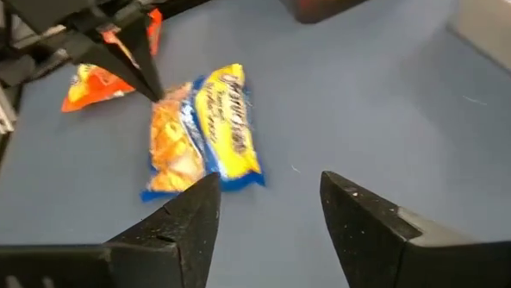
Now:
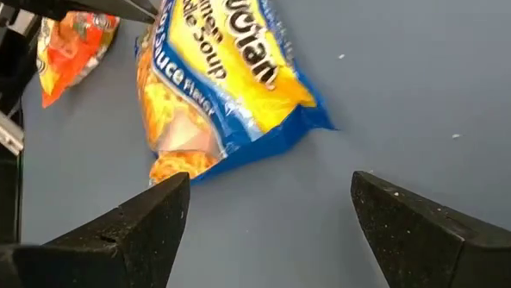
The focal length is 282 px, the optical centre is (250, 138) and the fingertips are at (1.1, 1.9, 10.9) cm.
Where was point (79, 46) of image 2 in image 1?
[115, 81]
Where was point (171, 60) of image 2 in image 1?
[194, 124]
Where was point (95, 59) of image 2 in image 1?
[122, 92]
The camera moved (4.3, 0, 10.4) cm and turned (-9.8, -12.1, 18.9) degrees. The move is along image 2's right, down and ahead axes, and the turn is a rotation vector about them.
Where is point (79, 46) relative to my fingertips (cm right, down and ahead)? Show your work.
Same point in image 1: (115, 81)
Lens distortion: small
Corrected for the turn = (115, 81) rotated by (9.8, 12.1, -18.9) degrees = (160, 72)
Parallax in x = 160 − 79 = 81 px
Pixels from centre = 160 − 250 = -90 px
Depth = (focal length × move right − pixels from centre × move ahead) ÷ parallax = (282 × 4.3 − (-90) × 10.4) ÷ 81 = (1212.6 − (-936)) ÷ 81 = 2148.6 ÷ 81 = 26.5 cm
Right of the camera ≈ -16.3 cm
Down from the camera ≈ -8.7 cm
Offset = (right, down, depth) − fingertips = (-16.3, -8.7, 26.5) − (1.1, 1.9, 10.9) = (-17.4, -10.6, 15.6) cm
Between the fingers? no
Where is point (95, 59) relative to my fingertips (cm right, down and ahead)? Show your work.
Same point in image 1: (122, 92)
Lens distortion: small
Corrected for the turn = (122, 92) rotated by (9.8, 12.1, -18.9) degrees = (170, 80)
Parallax in x = 170 − 95 = 75 px
Pixels from centre = 170 − 250 = -80 px
Depth = (focal length × move right − pixels from centre × move ahead) ÷ parallax = (282 × 4.3 − (-80) × 10.4) ÷ 75 = (1212.6 − (-832)) ÷ 75 = 2044.6 ÷ 75 = 27.3 cm
Right of the camera ≈ -15.3 cm
Down from the camera ≈ -7.8 cm
Offset = (right, down, depth) − fingertips = (-15.3, -7.8, 27.3) − (1.1, 1.9, 10.9) = (-16.4, -9.7, 16.4) cm
Between the fingers? no
